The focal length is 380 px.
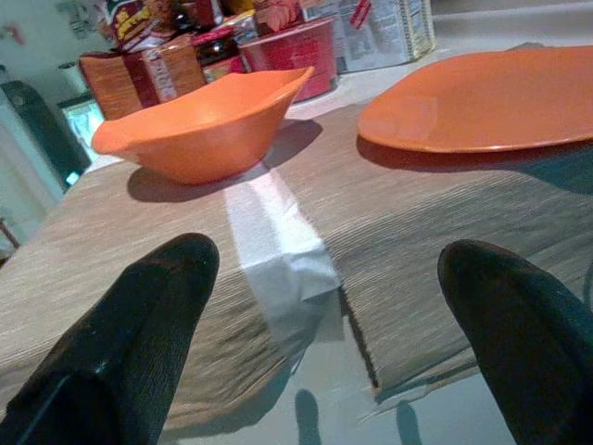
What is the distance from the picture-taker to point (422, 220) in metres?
0.20

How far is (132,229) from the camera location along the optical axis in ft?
0.88

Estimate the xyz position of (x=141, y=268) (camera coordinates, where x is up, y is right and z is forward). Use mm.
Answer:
(-10, -33, 77)

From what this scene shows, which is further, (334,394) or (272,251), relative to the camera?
(334,394)

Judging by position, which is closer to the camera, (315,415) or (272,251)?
(272,251)

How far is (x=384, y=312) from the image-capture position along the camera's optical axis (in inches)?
8.87

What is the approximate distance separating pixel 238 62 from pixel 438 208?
39.2 cm

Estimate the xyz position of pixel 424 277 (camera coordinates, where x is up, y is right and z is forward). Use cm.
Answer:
(-3.4, 7.4, 22.2)

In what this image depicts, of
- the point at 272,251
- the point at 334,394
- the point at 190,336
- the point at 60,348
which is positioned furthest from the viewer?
the point at 334,394

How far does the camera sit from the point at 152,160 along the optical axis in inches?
10.54

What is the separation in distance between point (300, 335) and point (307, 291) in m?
0.04

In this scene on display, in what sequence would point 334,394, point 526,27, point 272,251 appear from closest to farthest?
point 272,251
point 334,394
point 526,27

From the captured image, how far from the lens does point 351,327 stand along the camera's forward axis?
232 millimetres

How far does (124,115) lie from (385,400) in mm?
507

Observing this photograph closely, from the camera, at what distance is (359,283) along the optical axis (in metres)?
0.21

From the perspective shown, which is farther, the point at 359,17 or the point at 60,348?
the point at 359,17

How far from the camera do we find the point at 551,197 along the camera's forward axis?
22.1 centimetres

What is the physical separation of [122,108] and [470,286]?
57.4 centimetres

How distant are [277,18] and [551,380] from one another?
0.48 metres

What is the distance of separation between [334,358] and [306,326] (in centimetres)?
4.8

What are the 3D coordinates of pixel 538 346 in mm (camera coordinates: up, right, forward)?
(-22, 42, 65)

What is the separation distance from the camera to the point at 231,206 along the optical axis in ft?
0.85

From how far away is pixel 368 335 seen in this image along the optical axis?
0.752ft
